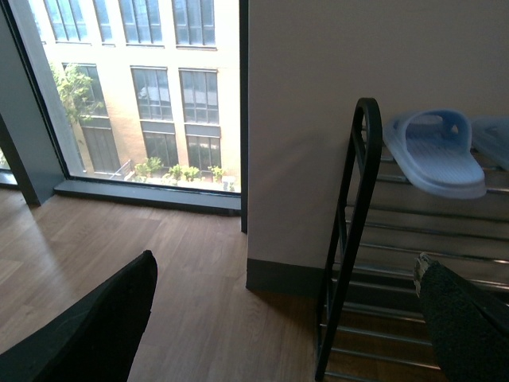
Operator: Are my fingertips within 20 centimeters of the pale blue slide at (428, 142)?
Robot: no
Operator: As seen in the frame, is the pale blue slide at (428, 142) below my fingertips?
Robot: no
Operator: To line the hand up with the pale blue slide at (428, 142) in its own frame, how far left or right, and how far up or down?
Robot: right: 22.7 centimeters, down: 8.2 centimeters
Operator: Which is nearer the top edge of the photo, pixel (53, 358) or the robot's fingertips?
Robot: the robot's fingertips
